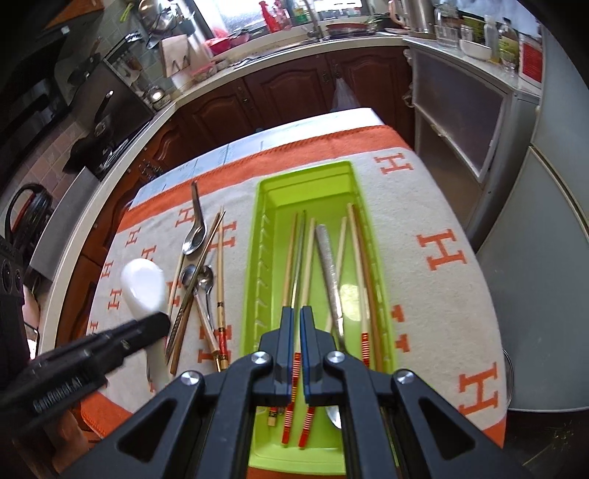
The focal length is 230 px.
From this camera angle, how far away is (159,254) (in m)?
0.337

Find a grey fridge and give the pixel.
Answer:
(545, 221)

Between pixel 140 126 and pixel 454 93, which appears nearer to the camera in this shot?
pixel 454 93

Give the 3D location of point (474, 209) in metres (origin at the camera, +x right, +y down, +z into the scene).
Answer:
(0.585, -0.145, 0.553)

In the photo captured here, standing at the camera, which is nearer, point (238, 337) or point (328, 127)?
point (238, 337)

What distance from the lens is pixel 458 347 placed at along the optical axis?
0.150 m

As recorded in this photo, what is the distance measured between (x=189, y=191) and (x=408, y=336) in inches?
17.36

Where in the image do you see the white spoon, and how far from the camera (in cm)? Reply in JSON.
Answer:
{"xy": [144, 287], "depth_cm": 14.3}

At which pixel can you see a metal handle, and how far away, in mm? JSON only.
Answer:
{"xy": [328, 258], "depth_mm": 231}

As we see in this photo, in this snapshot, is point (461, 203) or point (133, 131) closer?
point (461, 203)

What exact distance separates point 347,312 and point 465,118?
70.4 centimetres

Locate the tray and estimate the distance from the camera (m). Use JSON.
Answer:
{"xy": [306, 173], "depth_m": 0.259}

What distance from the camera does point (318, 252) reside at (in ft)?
0.798

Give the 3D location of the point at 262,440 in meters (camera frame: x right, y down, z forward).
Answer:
(-0.028, 0.161, 0.144)

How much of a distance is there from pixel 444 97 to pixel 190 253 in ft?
2.889

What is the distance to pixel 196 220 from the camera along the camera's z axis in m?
0.329

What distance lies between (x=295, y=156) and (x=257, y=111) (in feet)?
2.422

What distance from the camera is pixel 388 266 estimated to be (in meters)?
0.214

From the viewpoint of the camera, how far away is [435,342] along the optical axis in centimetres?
16.1

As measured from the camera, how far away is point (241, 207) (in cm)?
32.6

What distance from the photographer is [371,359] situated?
170mm
